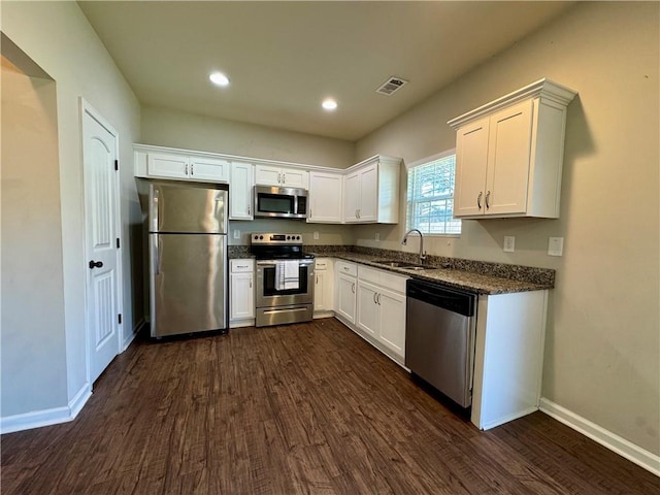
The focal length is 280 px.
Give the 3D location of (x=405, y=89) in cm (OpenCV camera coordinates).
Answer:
(81, -169, 294)

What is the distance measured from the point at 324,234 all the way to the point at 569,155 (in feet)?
10.5

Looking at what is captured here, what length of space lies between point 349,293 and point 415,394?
5.12 ft

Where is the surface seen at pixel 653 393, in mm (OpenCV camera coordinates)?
(1782, 804, 1517)

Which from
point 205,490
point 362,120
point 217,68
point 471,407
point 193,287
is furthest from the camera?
point 362,120

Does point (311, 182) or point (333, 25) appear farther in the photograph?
point (311, 182)

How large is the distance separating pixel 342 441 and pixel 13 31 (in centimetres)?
279

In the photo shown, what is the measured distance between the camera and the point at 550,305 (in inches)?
78.1

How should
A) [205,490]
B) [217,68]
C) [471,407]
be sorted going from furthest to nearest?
[217,68] > [471,407] > [205,490]

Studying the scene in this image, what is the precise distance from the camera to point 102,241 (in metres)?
2.35

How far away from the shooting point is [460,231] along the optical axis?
2.70m

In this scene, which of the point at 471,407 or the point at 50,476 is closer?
the point at 50,476

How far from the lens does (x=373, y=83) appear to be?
2844 mm

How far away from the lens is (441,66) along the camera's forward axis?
8.31 ft

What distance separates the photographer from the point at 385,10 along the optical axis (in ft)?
6.25

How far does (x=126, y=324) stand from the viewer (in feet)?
9.52

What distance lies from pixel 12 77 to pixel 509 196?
322cm

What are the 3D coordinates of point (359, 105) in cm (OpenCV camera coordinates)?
(36, -174, 337)

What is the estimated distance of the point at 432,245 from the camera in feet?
9.93

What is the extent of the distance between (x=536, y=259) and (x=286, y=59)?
2.66 m

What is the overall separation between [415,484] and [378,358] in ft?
4.55

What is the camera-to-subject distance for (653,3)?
150 centimetres

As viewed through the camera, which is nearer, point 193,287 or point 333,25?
point 333,25
